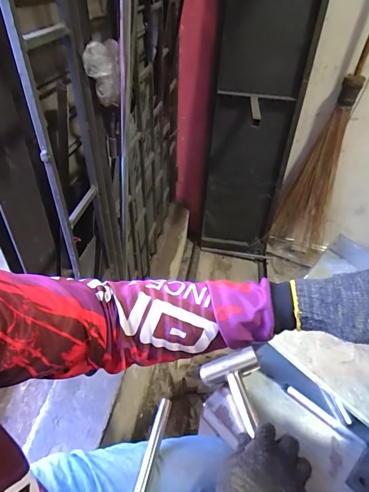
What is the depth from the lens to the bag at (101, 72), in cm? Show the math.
Opposite edges: (99, 41), (102, 105)
Real span across the line of sight ≈ 9.9 cm
Span in the image = √((102 − 99)² + (105 − 41)²) = 64 px
Focal length ≈ 330 px
Distance = focal length × real span ÷ span in the image = 330 × 9.9 ÷ 64 = 51.0 cm
